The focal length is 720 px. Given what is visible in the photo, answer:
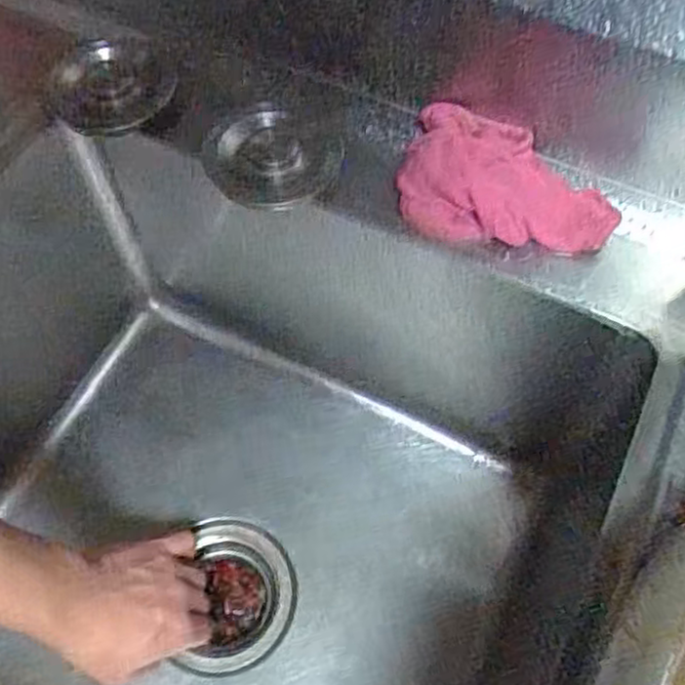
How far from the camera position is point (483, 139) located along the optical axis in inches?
15.84

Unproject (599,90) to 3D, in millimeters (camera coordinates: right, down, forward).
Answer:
(138, -135, 385)

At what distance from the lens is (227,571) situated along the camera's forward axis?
59.9cm

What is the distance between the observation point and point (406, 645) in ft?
1.751

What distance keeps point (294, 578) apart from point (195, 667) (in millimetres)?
95

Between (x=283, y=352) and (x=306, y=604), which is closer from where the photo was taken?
(x=306, y=604)

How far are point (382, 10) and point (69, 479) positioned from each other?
430mm

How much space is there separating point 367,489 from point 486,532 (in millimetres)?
101

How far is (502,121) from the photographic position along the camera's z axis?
0.430 m

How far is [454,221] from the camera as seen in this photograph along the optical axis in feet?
1.351

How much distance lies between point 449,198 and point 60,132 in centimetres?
25.8

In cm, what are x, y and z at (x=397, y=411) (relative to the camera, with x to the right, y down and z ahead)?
(4.7, 5.9, 61.2)

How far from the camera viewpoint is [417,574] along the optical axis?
0.560m

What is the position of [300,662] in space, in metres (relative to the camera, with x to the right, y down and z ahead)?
(-0.031, 0.235, 0.528)

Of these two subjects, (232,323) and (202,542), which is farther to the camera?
(232,323)

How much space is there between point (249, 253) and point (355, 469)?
0.213 metres

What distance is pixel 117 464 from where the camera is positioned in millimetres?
602

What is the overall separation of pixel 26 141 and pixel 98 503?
286mm

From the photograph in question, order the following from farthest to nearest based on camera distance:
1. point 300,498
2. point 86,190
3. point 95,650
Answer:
point 300,498
point 86,190
point 95,650

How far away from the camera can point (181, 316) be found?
65.0 centimetres

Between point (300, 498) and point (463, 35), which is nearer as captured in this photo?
point (463, 35)

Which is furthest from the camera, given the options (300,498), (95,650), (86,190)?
(300,498)

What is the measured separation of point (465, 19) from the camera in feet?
1.281
